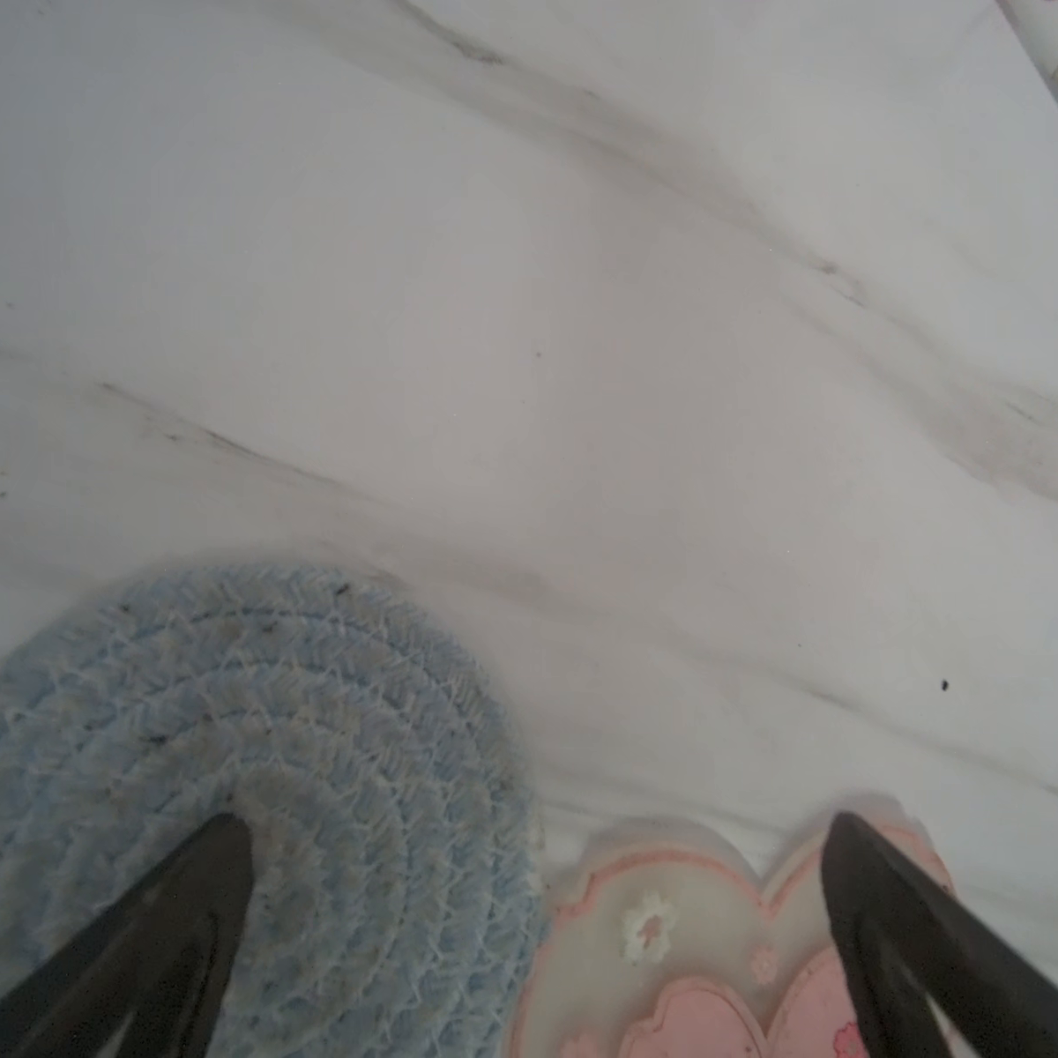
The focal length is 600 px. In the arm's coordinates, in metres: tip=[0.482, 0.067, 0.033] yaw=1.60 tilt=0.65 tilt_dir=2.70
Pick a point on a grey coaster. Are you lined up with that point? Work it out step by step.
Grey coaster: at (175, 733)
Going straight down, the gripper lands at: (490, 803)
Gap right in the picture ≈ -0.056 m
Gap up in the picture ≈ 0.017 m
Picture right, in the arm's axes = (cos(yaw), sin(yaw)) = (cos(1.60), sin(1.60)) = (-0.029, 1.000)
Picture up, in the arm's axes = (-sin(yaw), cos(yaw)) = (-1.000, -0.029)
Move = gap right * picture right + gap up * picture up = -0.056 * (-0.029, 1.000) + 0.017 * (-1.000, -0.029) = (-0.015, -0.056) m
Target = tip + move = (0.482, 0.067) + (-0.015, -0.056) = (0.467, 0.011) m
Distance to move = sqrt((-0.015)^2 + (-0.056)^2) = 0.058 m
Lined up (within 0.02 m)? 0.058 >= 0.02, so no
